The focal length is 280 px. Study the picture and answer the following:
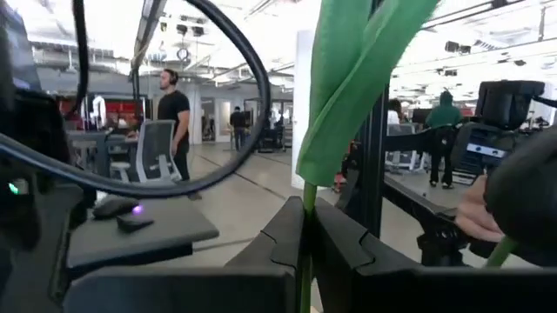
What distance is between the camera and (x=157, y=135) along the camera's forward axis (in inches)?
109.50

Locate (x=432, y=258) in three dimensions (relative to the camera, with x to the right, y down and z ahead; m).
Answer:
(0.289, 0.191, 0.536)

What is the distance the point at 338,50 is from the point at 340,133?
0.024m

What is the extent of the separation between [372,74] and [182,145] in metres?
3.219

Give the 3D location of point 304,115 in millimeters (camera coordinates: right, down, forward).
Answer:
(331, -628, 4038)

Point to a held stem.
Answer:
(306, 196)

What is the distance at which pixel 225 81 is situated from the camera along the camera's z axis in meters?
5.158

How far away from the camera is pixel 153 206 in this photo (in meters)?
0.788

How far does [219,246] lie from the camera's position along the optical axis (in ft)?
8.193

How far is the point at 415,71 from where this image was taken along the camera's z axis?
4.718 m

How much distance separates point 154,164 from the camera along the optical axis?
109.15 inches

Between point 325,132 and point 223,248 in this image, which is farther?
point 223,248

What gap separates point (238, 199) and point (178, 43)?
2945 mm

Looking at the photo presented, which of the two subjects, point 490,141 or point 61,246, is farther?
point 490,141

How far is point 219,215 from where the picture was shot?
317.8cm

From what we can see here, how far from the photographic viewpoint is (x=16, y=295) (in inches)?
10.42

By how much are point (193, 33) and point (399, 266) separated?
17.865ft

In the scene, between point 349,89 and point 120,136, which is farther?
point 120,136
